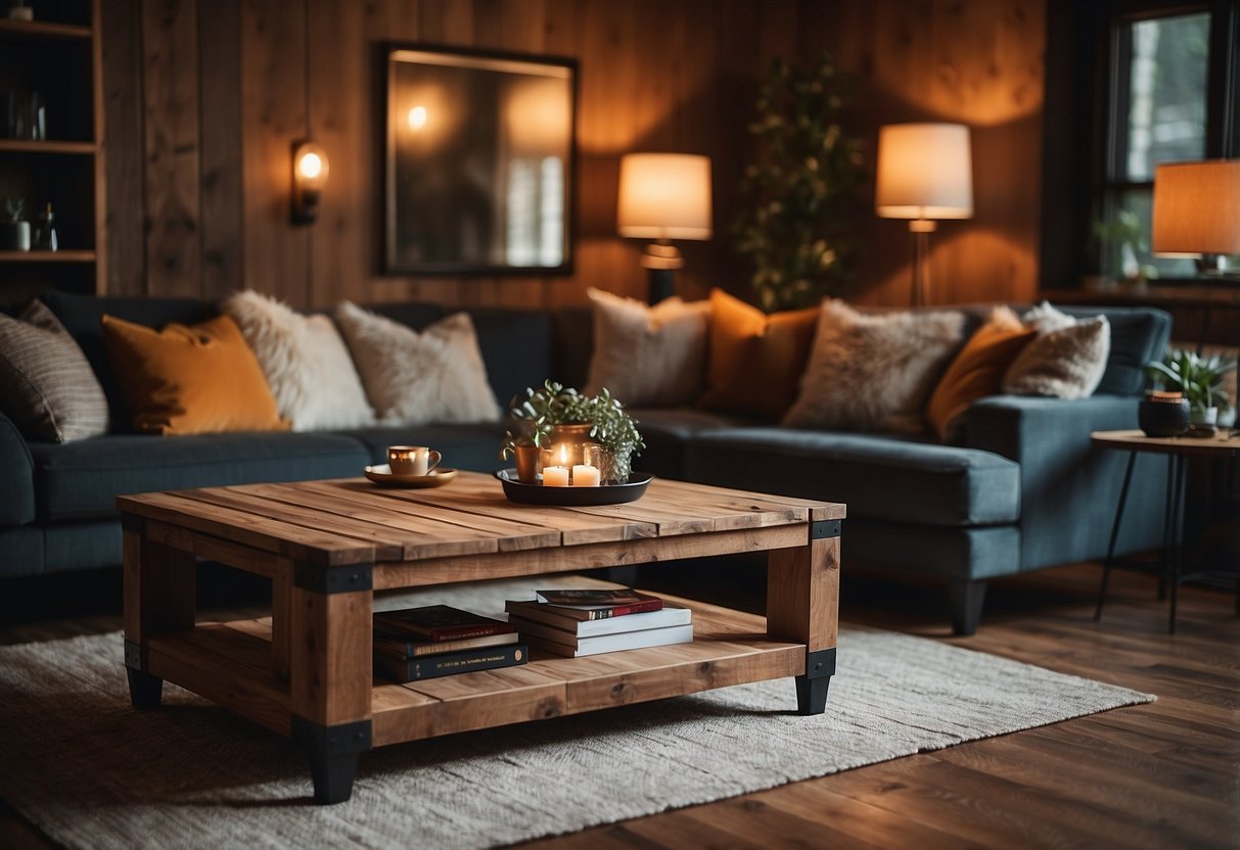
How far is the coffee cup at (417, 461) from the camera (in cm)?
322.3
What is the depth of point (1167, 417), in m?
3.99
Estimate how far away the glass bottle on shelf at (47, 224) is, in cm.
463.3
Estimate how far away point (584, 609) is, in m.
2.93
